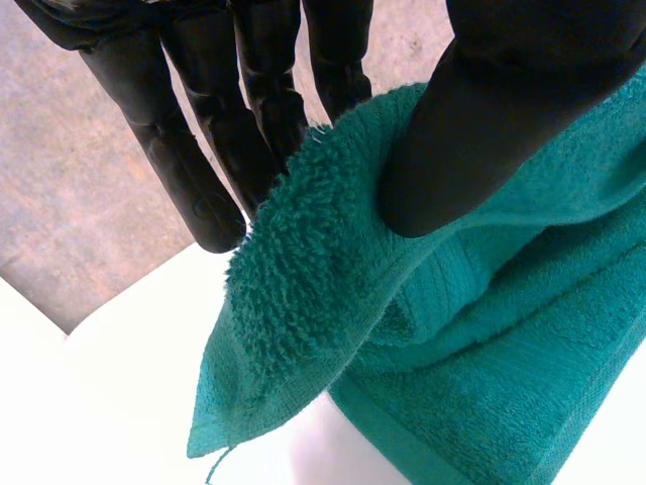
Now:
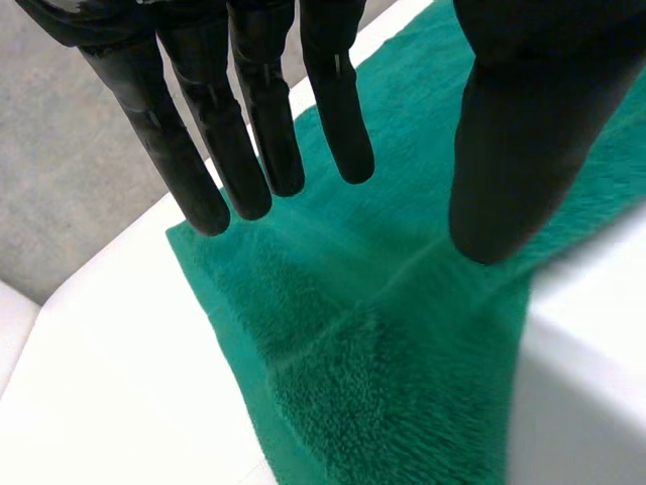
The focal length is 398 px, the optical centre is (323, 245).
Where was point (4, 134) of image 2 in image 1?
[63, 180]
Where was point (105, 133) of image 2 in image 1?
[149, 185]
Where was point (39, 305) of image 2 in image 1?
[66, 333]
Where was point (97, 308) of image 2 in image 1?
[122, 349]
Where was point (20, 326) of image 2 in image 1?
[48, 353]
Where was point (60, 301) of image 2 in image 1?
[86, 334]
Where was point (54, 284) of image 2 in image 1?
[82, 314]
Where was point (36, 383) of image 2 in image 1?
[60, 414]
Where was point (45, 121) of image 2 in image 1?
[100, 171]
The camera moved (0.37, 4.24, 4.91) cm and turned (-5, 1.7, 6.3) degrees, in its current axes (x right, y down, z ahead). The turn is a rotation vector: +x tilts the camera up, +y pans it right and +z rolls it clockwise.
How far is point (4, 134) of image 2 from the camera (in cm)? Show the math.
Same point in image 1: (63, 180)
Lens distortion: small
Corrected for the turn = (63, 180) rotated by (5, -1.7, -6.3) degrees = (34, 173)
Parallax in y = 173 - 134 = 39 px
Pixels from centre = 173 - 245 = -72 px
Depth = (focal length × move down - pixels from centre × move ahead) / parallax = (398 × 4.24 - (-72) × 4.91) / 39 = (1687.52 - (-353.52)) / 39 = 2041.04 / 39 = 52.3 cm
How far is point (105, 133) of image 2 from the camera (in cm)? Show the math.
Same point in image 1: (149, 185)
Lens distortion: small
Corrected for the turn = (149, 185) rotated by (5, -1.7, -6.3) degrees = (124, 169)
Parallax in y = 169 - 133 = 36 px
Pixels from centre = 169 - 245 = -76 px
Depth = (focal length × move down - pixels from centre × move ahead) / parallax = (398 × 4.24 - (-76) × 4.91) / 36 = (1687.52 - (-373.16)) / 36 = 2060.68 / 36 = 57.2 cm
